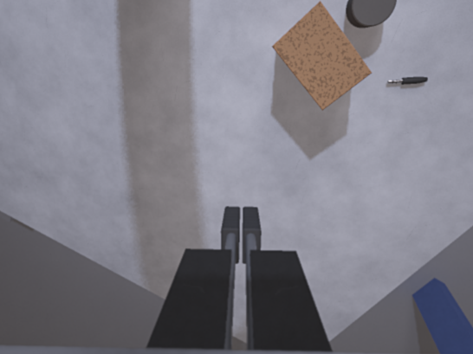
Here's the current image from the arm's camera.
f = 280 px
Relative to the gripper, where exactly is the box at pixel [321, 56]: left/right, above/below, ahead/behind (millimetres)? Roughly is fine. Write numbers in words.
sixty-three millimetres right, eighty-four millimetres up, one hundred twenty-nine millimetres forward
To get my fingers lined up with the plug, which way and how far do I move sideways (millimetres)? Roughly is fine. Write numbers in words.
one hundred sixty-seven millimetres right
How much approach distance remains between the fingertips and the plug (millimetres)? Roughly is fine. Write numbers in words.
one hundred eighty-four millimetres
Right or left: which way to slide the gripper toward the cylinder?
right
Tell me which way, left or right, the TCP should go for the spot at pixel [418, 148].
right
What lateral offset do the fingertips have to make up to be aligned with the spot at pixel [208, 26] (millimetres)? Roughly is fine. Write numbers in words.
thirty-seven millimetres left
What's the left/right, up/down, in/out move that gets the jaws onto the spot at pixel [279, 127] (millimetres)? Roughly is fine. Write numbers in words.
forty-three millimetres right, twenty millimetres up, two hundred twenty-one millimetres forward
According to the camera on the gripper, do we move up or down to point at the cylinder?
up
